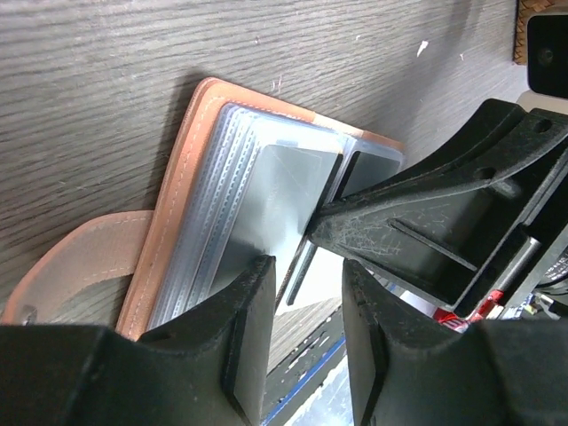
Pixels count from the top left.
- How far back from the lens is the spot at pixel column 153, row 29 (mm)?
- Approximately 90 mm.
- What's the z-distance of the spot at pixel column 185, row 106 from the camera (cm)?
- Close to 10.6 cm.
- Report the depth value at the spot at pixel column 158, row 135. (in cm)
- 10.4 cm, roughly.
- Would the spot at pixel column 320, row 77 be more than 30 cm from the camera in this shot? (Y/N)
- N.
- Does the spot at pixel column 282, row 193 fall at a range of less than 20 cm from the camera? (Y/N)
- Y.
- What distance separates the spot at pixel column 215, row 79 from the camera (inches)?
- Maybe 4.2 in.
